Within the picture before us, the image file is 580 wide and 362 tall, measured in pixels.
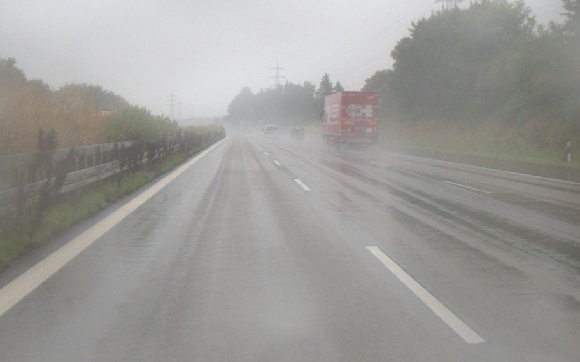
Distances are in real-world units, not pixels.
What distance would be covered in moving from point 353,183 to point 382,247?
57441 mm

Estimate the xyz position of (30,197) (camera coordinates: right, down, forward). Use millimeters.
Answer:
(-3279, 199, 12930)

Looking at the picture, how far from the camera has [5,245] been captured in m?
11.6

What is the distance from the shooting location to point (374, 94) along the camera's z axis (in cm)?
7022

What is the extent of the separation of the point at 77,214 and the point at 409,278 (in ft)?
24.5

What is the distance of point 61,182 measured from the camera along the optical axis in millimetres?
15389

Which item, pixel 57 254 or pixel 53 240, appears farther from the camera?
pixel 53 240

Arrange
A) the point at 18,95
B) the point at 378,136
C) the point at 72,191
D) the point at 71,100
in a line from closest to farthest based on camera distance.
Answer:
the point at 72,191
the point at 18,95
the point at 71,100
the point at 378,136

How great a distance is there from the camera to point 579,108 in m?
57.0

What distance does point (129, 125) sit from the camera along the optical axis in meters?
32.1

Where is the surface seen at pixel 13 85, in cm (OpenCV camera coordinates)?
(-511, -168, 1880)

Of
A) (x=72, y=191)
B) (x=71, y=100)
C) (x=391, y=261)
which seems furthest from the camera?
(x=71, y=100)

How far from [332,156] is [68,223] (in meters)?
55.5

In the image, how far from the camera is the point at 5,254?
1139 cm

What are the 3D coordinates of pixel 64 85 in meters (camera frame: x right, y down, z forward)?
(-5.65, -2.27, 25.53)

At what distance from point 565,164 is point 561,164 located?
386mm

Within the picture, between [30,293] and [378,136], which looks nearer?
[30,293]

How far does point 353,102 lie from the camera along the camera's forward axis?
70.1 meters

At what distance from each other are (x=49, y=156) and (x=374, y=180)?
180 feet

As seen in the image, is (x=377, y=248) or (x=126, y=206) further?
(x=126, y=206)

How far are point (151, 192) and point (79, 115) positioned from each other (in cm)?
314

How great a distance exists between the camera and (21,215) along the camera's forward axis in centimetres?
1379

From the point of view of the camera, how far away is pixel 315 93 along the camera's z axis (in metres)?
70.2
